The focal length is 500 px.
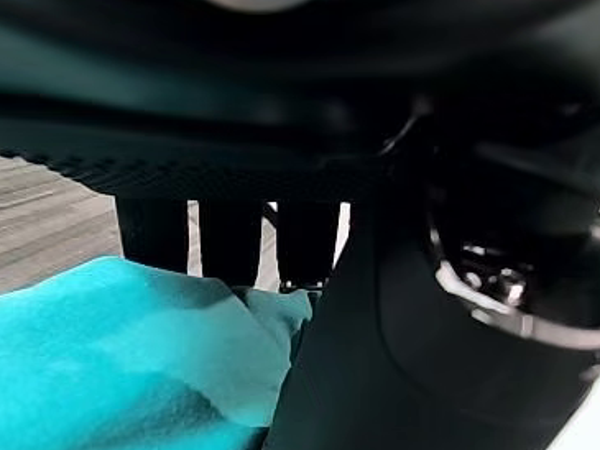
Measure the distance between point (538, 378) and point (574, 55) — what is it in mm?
35

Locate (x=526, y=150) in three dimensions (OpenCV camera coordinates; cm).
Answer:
(2.6, -0.8, 6.1)

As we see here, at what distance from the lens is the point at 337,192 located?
0.227ft

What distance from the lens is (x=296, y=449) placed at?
7.4cm

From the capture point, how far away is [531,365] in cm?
5.9

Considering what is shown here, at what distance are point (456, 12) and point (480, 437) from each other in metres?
0.050

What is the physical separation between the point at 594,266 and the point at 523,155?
0.057 feet

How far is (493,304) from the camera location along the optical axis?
58mm

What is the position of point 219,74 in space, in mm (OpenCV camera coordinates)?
(-8, -14, 51)

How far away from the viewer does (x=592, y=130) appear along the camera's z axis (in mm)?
62

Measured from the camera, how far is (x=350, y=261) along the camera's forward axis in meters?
0.067

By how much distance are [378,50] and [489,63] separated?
1.1 cm

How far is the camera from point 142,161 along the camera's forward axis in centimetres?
6.2

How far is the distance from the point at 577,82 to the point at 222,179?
0.042 meters

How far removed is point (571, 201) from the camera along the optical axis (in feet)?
0.208

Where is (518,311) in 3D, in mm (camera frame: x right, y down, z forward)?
(25, 10, 58)

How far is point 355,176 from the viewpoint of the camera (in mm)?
64
